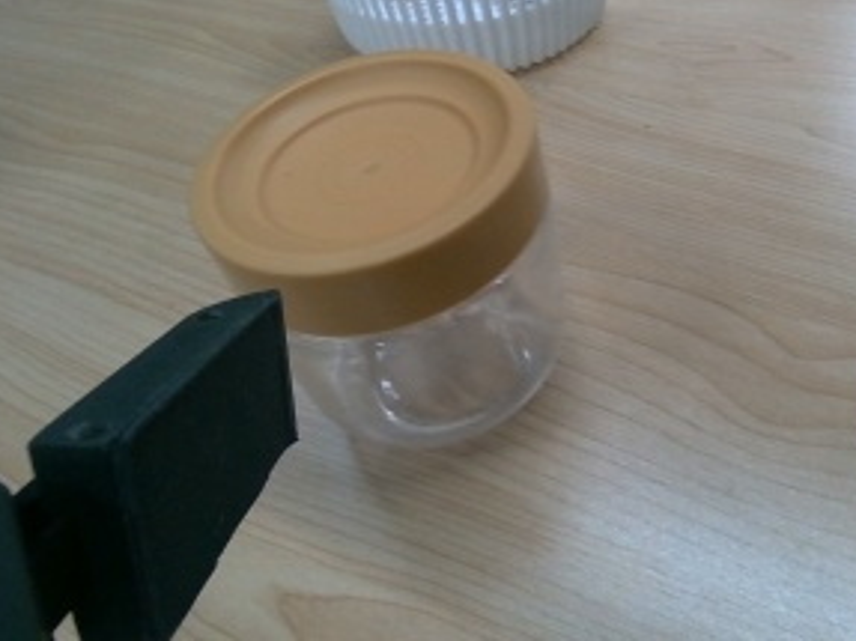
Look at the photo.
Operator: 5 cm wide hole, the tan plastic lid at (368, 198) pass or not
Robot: no
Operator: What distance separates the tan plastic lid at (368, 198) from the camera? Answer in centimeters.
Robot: 14.4 cm from the camera.
